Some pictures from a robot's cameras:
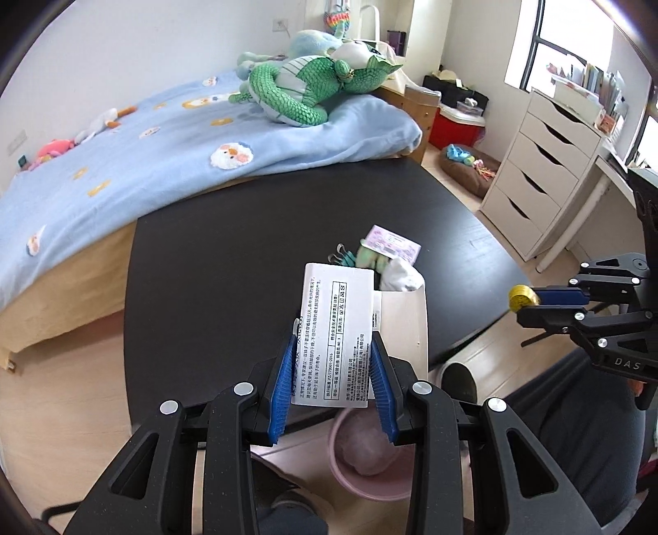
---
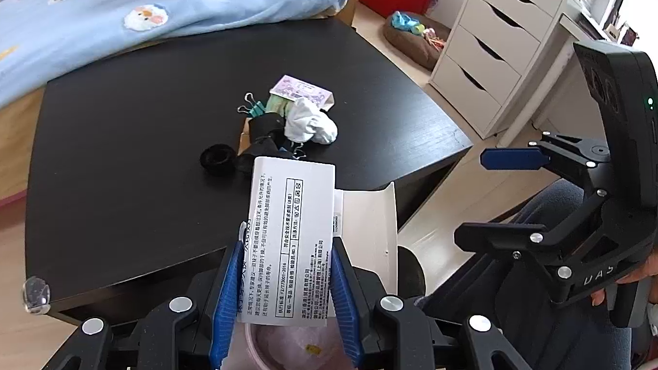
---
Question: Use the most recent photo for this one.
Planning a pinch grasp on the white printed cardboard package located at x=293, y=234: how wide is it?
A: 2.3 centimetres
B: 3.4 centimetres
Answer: B

